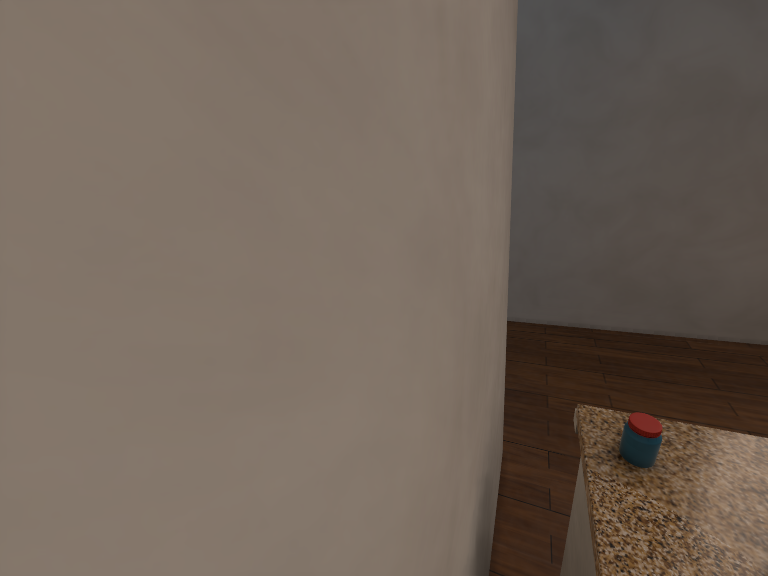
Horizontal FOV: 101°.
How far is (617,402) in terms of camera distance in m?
2.162

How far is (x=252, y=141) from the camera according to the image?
10.8 centimetres

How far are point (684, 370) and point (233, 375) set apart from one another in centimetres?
324.7

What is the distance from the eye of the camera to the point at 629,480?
0.781 metres

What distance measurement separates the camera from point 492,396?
104.3 centimetres

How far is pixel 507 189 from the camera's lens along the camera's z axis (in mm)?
1119

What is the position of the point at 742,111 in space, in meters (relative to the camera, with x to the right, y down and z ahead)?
(2.295, -1.130, 2.032)

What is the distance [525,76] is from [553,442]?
101.73 inches

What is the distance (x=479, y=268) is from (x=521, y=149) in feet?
8.070

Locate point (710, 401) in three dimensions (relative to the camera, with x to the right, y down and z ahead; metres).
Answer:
(2.136, 0.742, 2.076)

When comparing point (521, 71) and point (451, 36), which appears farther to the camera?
point (521, 71)

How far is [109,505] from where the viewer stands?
0.250 feet

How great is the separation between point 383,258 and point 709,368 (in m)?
3.263

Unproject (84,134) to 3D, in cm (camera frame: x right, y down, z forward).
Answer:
(-6.4, -3.3, 6.8)

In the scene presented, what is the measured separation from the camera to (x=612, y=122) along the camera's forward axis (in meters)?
2.305

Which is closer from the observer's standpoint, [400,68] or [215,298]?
[215,298]

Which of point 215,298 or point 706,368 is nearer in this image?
point 215,298

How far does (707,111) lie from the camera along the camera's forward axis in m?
2.093

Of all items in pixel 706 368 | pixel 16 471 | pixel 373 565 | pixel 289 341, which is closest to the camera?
pixel 16 471

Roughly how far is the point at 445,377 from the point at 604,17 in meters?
2.908

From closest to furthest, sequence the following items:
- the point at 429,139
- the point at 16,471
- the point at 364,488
the point at 16,471
the point at 364,488
the point at 429,139

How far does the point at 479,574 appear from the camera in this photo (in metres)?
0.983

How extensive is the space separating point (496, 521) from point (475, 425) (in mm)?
1305
